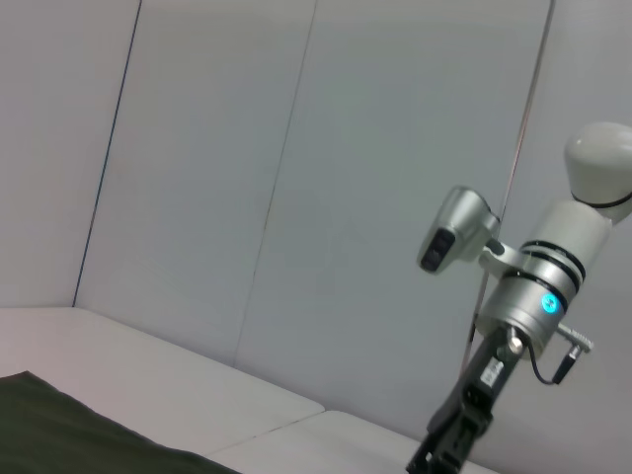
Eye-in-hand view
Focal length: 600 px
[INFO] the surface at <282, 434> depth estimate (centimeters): 78.6
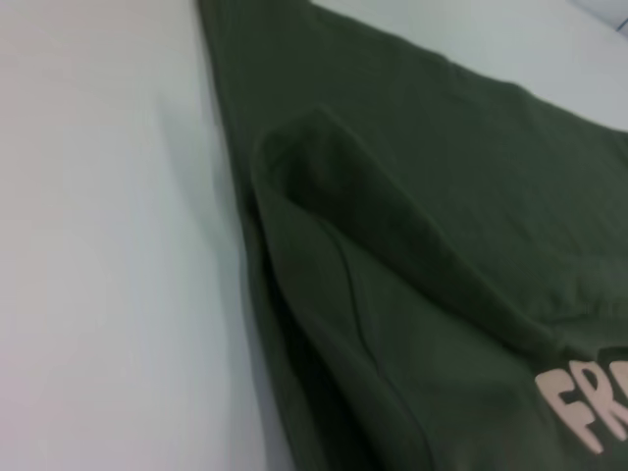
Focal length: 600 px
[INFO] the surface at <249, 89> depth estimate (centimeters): 35.2
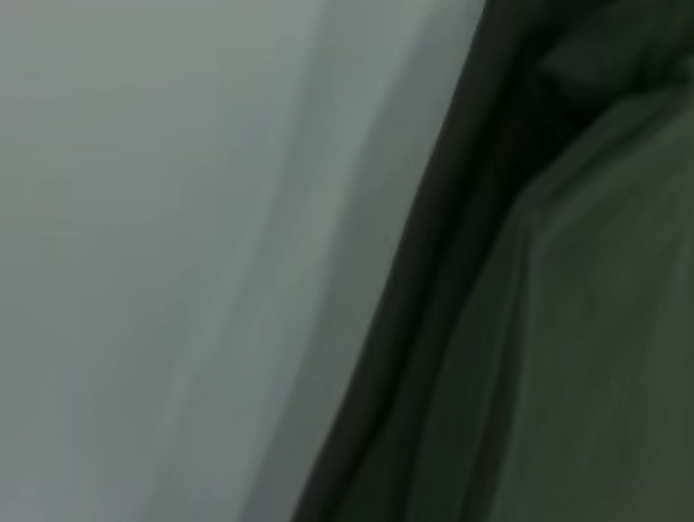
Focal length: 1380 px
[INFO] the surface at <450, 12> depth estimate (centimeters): 22.7
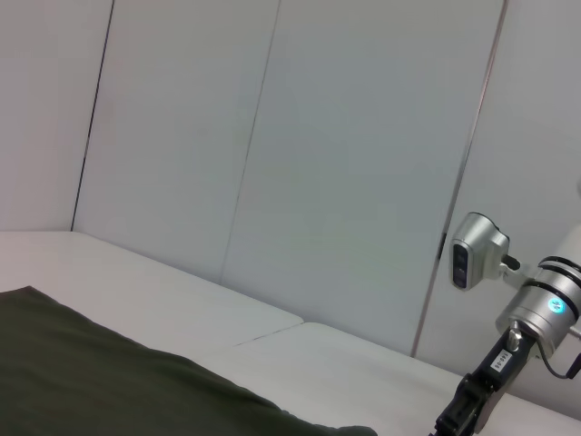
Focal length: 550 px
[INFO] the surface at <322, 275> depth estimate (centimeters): 96.3
